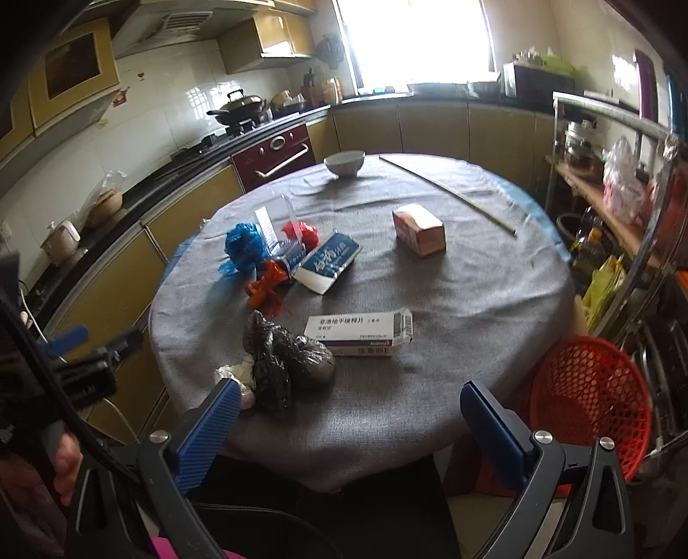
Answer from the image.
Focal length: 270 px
Compute the depth of the surface at (277, 308) in camera coordinates. Report lengths in cm. Answer: 36 centimeters
Check whether the distance from the camera to the surface at (526, 234) exceeds 21 centimeters. (Y/N) Answer: Y
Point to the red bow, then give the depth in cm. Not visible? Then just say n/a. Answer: n/a
Find a blue plastic bag. Give the pixel, then the depth in cm. Not visible? Then just say n/a. Answer: (243, 247), 37 centimeters
Can you see the round table? (Y/N) Answer: Y
the depth at the red wrapper at pixel (304, 231), in cm? Not visible? Then just say n/a. Answer: 41 centimeters
